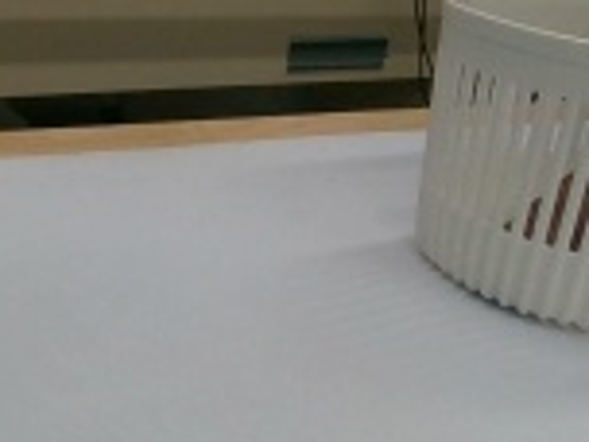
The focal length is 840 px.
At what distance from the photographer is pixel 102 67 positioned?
1.466 metres

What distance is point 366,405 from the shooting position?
25.6 centimetres

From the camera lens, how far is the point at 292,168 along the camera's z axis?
42.6cm

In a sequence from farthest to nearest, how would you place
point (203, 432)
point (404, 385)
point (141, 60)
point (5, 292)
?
point (141, 60) > point (5, 292) > point (404, 385) > point (203, 432)

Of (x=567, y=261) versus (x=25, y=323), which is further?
(x=567, y=261)

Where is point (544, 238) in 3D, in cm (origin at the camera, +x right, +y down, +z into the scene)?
(8.5, 0.6, 29.8)

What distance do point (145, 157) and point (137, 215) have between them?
67 millimetres

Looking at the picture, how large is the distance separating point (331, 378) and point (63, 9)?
1.256m

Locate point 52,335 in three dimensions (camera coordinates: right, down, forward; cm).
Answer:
(-8.0, 3.8, 27.0)

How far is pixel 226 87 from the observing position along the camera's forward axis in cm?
160.1

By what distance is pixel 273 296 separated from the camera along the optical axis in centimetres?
30.9

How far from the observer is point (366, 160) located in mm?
448

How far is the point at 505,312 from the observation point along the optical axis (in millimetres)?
318

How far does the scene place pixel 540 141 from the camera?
11.37 inches

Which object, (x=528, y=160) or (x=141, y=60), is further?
(x=141, y=60)

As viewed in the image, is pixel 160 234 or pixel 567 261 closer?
pixel 567 261

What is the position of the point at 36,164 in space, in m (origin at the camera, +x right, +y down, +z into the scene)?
(-0.125, -0.027, 0.399)

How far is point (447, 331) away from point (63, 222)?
0.527 feet

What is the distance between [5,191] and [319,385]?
18.5cm

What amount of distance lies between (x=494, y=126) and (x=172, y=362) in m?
0.136

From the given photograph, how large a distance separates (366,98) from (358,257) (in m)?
1.487

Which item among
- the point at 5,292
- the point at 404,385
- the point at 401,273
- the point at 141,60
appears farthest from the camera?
the point at 141,60

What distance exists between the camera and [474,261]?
318 millimetres
